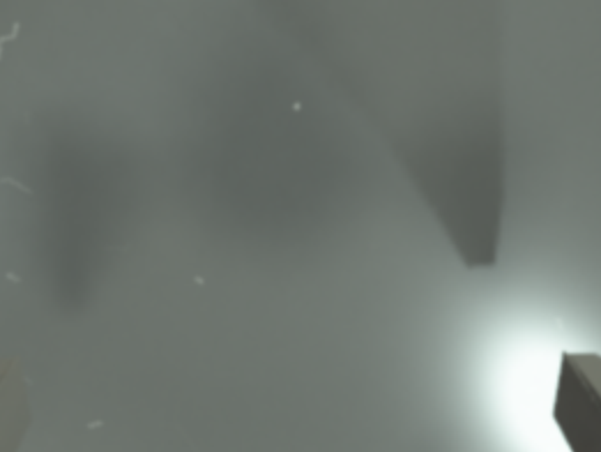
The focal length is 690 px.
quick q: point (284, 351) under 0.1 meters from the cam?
No
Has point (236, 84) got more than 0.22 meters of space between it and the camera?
No
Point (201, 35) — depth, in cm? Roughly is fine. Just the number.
12
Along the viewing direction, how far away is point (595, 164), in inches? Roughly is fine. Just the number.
5
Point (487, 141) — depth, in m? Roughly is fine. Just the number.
0.13
